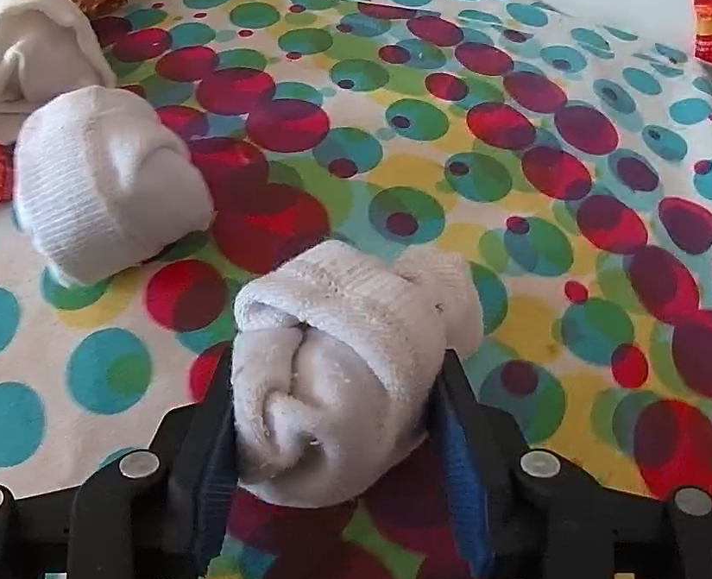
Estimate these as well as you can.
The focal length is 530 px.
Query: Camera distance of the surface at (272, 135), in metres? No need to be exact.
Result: 0.18 m
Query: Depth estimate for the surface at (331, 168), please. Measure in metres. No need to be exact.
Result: 0.18 m
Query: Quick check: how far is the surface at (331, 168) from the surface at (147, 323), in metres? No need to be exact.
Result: 0.08 m
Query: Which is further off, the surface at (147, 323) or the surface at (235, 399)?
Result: The surface at (147, 323)
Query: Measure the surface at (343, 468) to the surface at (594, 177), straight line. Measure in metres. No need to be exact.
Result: 0.15 m
